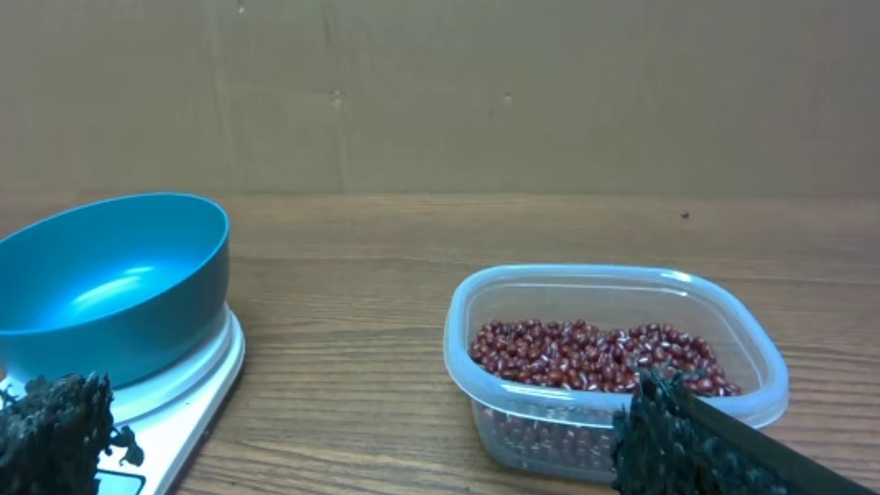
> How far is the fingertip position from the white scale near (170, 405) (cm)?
The white scale near (170, 405) is 26.7 cm away.
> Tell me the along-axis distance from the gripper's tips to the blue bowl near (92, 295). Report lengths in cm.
26.1 cm forward.
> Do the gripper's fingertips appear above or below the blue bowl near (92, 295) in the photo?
In the photo, the gripper's fingertips are below the blue bowl near (92, 295).
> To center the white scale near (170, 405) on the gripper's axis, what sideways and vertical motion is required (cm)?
It's 12.2 cm left and 16.8 cm down.
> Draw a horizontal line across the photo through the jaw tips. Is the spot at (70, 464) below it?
Yes.
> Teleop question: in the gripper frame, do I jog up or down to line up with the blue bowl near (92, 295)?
Shift down.
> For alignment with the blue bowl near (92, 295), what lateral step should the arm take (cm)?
Probably 21.1 cm left.
